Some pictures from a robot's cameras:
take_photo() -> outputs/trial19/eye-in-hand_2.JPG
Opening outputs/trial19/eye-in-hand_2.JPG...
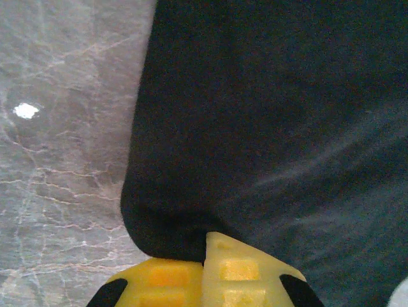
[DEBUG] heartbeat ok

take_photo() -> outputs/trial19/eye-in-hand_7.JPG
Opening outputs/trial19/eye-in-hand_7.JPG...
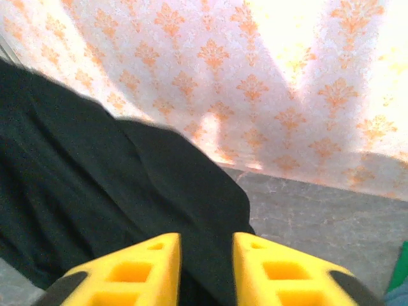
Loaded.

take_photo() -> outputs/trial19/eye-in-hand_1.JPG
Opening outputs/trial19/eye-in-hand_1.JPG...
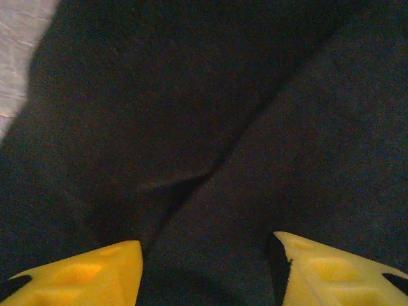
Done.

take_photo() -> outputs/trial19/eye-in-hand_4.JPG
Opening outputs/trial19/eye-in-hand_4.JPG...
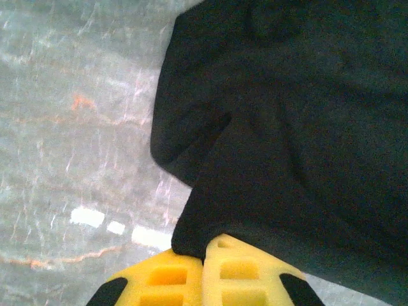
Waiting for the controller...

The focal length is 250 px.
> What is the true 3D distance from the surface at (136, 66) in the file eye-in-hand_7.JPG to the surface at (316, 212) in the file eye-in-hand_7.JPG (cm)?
47.9 cm
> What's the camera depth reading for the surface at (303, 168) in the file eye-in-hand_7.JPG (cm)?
55.0 cm
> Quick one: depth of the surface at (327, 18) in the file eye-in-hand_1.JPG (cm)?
7.4 cm
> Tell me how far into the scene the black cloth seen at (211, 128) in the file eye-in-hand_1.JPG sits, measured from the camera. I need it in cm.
8.6 cm
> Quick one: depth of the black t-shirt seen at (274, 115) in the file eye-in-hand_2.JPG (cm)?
9.1 cm
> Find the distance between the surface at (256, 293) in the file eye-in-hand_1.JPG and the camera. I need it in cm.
11.2 cm
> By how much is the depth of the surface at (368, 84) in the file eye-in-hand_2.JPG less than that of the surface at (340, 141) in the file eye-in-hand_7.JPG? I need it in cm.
37.2 cm
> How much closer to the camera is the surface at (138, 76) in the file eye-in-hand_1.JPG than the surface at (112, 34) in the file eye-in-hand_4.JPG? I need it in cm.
11.6 cm
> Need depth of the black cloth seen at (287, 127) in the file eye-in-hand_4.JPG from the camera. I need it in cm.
22.6 cm
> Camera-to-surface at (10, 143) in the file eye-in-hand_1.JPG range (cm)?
8.9 cm
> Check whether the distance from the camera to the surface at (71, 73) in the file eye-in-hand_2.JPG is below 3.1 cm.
No
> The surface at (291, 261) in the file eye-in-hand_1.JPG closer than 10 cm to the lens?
Yes
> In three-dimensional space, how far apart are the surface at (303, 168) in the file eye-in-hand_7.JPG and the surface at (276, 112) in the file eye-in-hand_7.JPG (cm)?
15.8 cm
